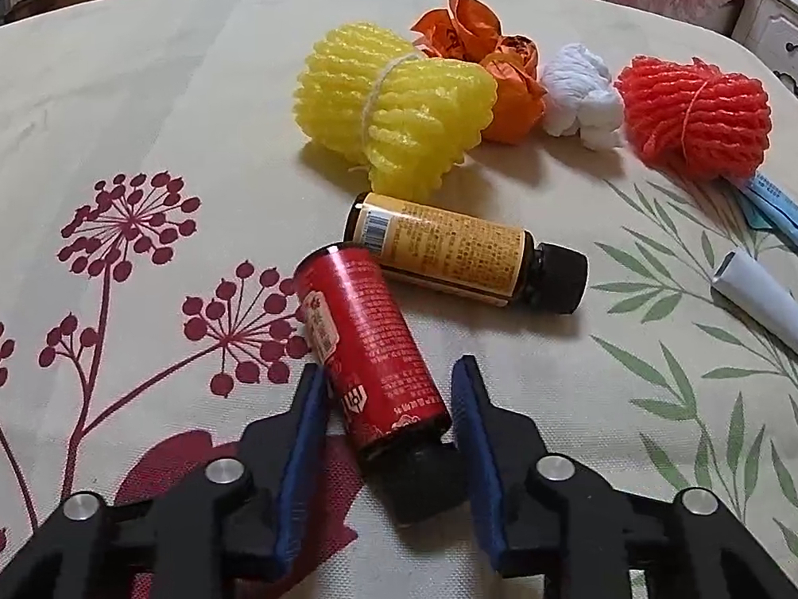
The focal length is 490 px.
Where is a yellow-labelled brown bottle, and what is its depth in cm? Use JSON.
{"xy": [461, 251], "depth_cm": 13.4}
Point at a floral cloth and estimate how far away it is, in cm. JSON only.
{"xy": [143, 104], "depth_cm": 20.5}
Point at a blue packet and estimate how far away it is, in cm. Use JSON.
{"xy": [795, 223], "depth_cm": 16.9}
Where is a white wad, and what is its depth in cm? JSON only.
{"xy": [580, 92], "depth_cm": 17.8}
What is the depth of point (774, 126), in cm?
24.1
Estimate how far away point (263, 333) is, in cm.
13.6
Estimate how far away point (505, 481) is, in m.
0.077
